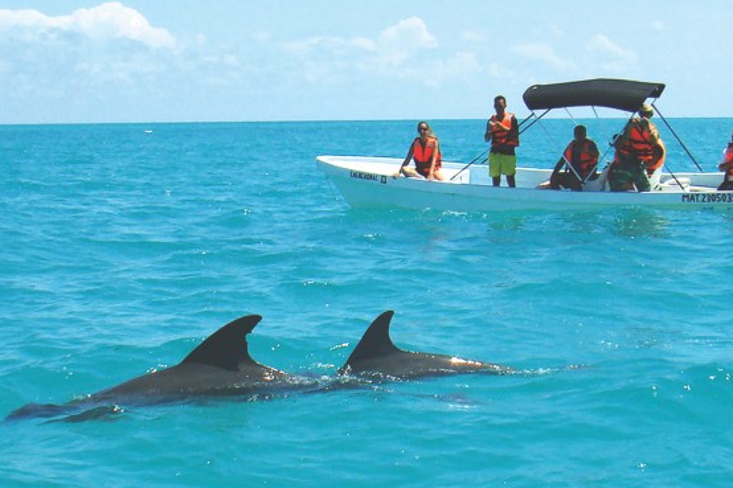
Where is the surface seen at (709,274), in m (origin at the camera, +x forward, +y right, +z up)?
(15.05, 5.00, -0.45)

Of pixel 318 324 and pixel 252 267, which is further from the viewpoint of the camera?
pixel 252 267

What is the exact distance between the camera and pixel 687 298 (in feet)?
44.2

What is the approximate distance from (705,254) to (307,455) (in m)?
10.8

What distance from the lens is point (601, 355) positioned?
1060 centimetres

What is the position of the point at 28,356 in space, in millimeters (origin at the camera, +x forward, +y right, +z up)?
(11042, -3512, -1168)

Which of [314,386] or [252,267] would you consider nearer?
[314,386]

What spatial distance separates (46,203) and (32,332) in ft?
58.2

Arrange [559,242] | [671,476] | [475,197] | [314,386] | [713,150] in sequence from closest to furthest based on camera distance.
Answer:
[671,476]
[314,386]
[559,242]
[475,197]
[713,150]

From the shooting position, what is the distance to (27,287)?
15105mm

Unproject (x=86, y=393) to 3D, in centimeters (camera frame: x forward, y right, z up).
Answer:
(996, -263, -140)

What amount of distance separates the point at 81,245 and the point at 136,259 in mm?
2316

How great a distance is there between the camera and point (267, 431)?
27.4 feet

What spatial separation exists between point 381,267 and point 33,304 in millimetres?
5230

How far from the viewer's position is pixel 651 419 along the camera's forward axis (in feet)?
28.1

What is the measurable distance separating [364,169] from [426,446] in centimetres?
1713

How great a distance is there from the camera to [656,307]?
42.6ft

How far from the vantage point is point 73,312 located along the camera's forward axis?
13256mm

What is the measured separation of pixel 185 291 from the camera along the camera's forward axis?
14660mm

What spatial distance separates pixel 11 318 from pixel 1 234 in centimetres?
865

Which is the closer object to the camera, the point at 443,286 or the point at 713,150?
the point at 443,286

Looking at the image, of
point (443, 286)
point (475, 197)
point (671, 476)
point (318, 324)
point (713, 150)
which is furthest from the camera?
point (713, 150)

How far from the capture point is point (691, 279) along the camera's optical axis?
14712 millimetres
